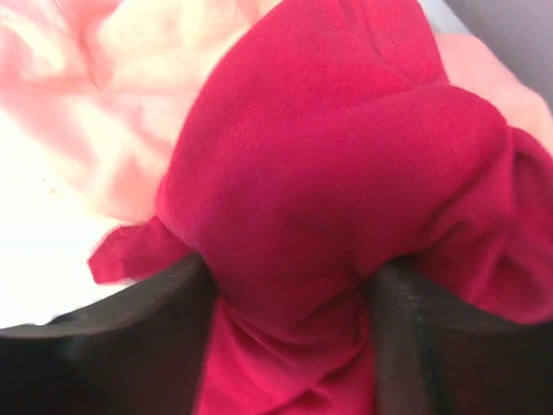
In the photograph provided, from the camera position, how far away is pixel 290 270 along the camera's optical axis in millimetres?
108

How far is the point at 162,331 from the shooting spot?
8.8 cm

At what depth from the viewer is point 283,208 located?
0.102 meters

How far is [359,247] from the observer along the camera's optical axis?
106mm

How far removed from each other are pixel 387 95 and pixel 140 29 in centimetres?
14.7

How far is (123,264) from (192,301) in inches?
1.73

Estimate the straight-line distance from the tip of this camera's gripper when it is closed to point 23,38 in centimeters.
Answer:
17.5

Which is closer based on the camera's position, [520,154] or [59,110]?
[520,154]

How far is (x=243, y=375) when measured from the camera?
0.125 m

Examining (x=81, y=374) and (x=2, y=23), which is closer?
(x=81, y=374)

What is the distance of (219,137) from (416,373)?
3.22 inches

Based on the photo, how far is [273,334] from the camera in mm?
116

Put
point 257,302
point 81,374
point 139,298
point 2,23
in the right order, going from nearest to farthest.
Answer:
point 81,374 → point 139,298 → point 257,302 → point 2,23

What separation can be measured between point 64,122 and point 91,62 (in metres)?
0.037

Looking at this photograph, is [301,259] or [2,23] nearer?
[301,259]

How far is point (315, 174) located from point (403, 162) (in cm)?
2.4

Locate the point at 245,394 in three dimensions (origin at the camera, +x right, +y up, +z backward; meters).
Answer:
(-0.010, -0.063, -0.126)

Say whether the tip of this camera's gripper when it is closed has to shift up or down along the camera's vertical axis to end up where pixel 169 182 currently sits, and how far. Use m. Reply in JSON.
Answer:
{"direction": "up", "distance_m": 0.025}

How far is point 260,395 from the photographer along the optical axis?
0.124 metres

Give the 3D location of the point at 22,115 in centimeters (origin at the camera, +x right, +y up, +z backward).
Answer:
(-12.8, 4.6, -19.5)

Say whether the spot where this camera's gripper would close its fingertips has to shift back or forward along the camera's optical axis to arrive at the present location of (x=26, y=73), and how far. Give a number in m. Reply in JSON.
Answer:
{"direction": "forward", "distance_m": 0.050}

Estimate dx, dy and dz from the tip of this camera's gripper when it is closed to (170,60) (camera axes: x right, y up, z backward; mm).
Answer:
(-60, 94, -48)

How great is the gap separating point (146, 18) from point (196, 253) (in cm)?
13.5

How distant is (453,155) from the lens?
0.098 meters

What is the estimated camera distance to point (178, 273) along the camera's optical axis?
4.23 inches

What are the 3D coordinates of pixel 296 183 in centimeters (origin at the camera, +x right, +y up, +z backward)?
(0.6, 0.6, -10.1)

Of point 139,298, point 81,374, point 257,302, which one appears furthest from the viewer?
point 257,302
